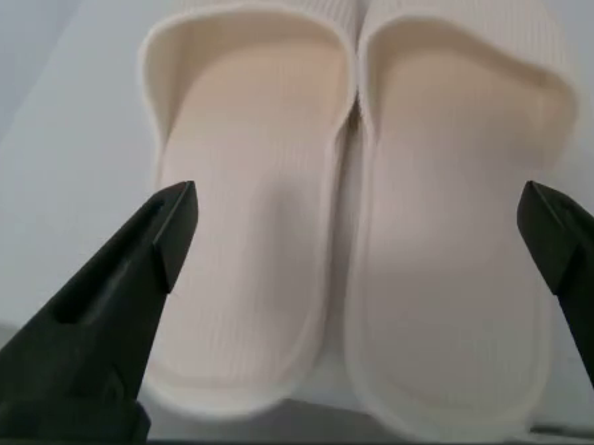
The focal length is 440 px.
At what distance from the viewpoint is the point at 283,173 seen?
19.5 cm

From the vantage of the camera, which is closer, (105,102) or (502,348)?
(502,348)

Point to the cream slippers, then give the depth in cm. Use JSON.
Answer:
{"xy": [246, 231], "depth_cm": 18.6}

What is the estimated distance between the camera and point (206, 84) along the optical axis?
0.21 metres

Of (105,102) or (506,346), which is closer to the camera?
(506,346)

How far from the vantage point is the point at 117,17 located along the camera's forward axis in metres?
0.27

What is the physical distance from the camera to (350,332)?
0.16m

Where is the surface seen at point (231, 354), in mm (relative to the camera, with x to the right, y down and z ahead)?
(-24, 50, 167)

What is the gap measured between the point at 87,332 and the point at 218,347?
0.09m

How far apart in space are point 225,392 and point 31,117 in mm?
179

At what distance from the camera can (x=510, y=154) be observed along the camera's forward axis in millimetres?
189

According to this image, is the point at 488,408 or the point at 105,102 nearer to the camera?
the point at 488,408

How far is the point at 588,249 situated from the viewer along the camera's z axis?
93 millimetres

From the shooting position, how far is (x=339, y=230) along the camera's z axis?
18.8 centimetres

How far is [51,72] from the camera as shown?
251 millimetres

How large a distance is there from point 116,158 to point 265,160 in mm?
79

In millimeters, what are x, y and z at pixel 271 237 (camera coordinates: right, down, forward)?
(-10, 6, 184)

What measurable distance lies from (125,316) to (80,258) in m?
0.13
